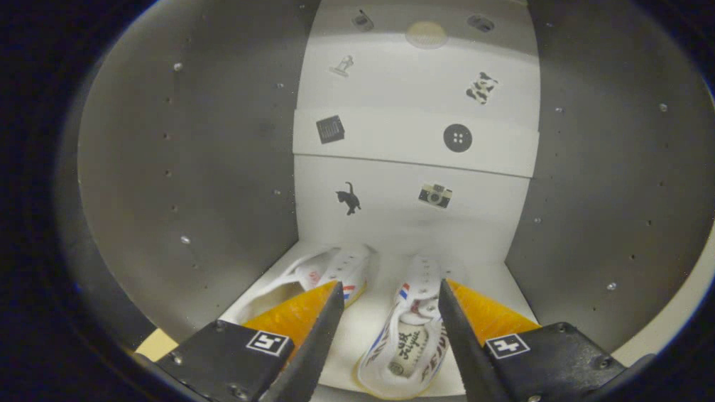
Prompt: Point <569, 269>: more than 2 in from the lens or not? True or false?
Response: True

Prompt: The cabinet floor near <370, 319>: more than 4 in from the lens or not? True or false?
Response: True

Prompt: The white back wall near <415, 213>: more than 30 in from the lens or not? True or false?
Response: False

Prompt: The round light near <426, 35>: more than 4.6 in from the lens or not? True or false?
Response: True

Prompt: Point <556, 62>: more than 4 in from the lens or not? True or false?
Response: True

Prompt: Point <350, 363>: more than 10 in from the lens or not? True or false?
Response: False

